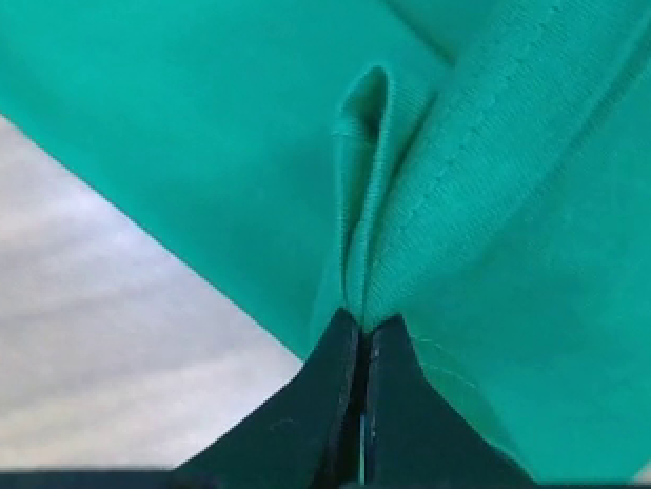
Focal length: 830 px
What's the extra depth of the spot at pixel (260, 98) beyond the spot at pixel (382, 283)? Approximately 8.0 cm.
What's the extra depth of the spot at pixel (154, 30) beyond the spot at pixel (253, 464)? Approximately 14.1 cm.
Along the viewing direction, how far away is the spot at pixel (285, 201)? 22.7 cm.
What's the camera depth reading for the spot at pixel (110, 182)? I'd say 23.3 cm.
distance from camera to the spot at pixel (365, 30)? Around 21.6 cm.
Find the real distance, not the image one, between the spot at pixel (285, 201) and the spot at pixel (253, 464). Approximately 14.8 cm.
